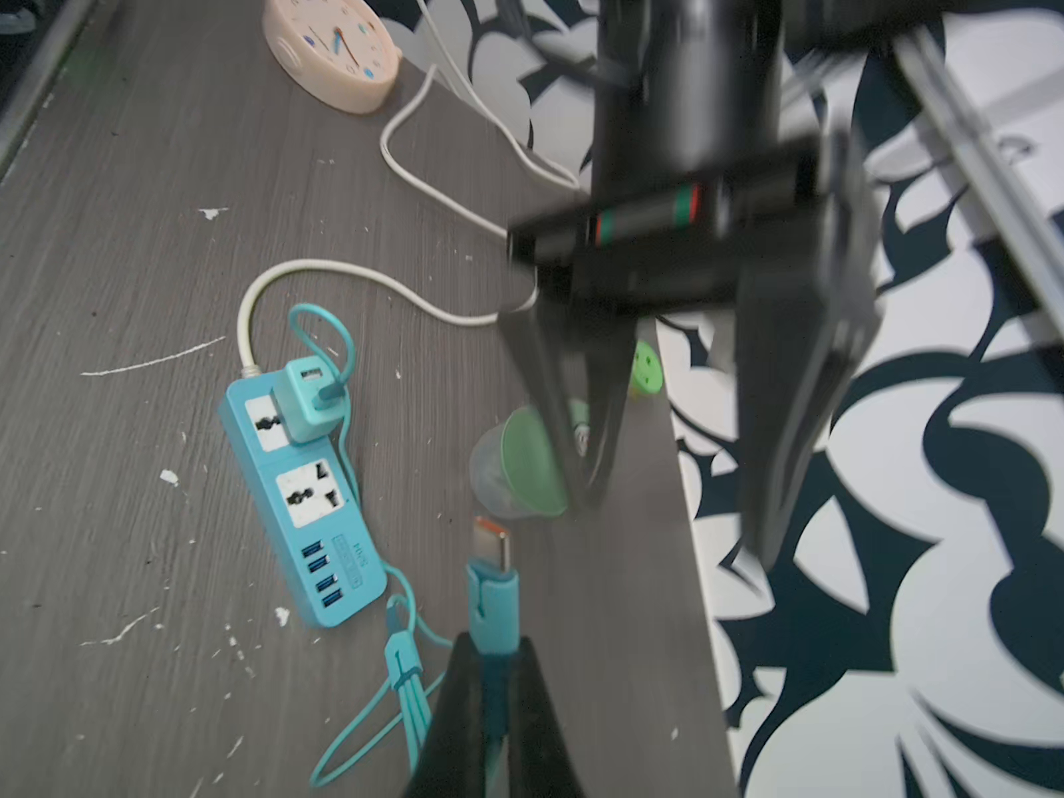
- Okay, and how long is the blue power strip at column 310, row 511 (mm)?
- about 156 mm
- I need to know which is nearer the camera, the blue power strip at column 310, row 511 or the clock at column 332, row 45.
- the blue power strip
